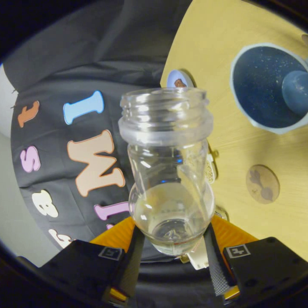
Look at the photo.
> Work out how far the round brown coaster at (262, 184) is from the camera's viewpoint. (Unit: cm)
19.2
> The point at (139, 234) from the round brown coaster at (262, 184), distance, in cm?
22.7
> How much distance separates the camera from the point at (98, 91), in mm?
721
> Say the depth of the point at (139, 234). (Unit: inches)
4.1
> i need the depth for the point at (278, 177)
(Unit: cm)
15.5
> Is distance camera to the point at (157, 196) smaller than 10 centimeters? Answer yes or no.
yes
